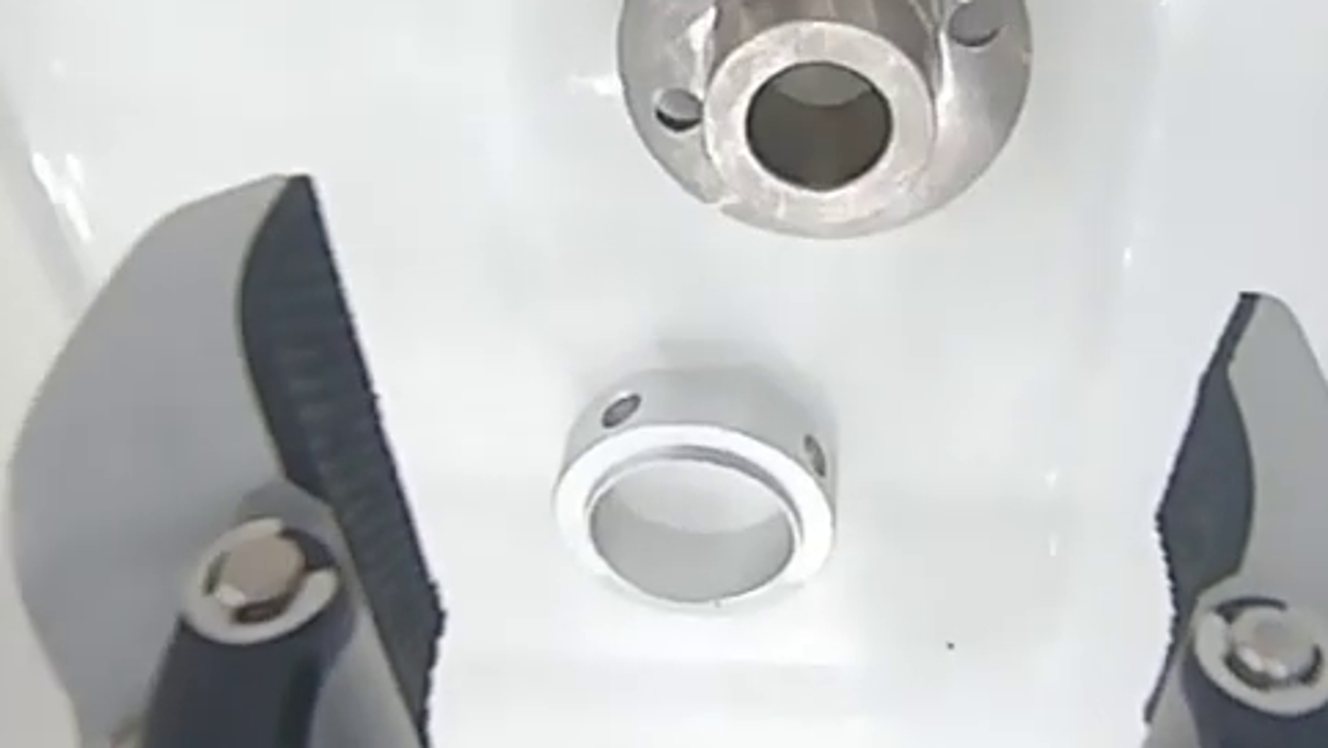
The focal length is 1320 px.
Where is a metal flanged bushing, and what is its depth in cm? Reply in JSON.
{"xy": [820, 23], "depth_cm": 15.8}
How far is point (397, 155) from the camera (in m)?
0.202
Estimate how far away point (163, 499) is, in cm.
9.5
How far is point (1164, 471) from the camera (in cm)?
23.3
